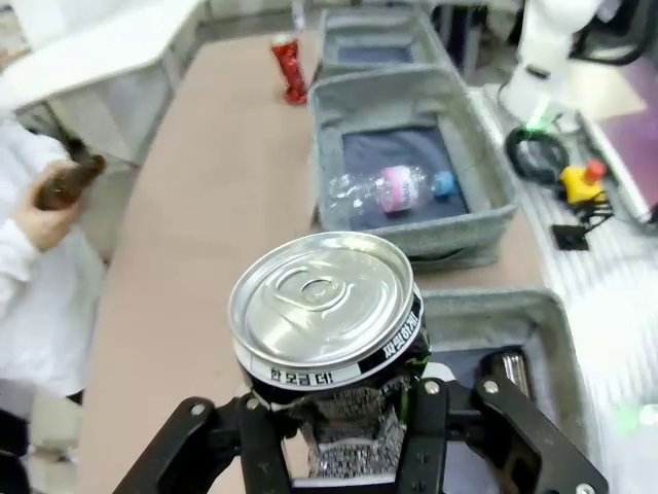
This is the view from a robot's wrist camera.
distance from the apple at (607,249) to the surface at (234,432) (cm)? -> I can't tell, because I don't see any apple.
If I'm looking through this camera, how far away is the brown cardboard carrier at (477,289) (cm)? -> I can't tell, because I don't see any brown cardboard carrier.
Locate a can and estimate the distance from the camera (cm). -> (323,309), 10.4 centimeters
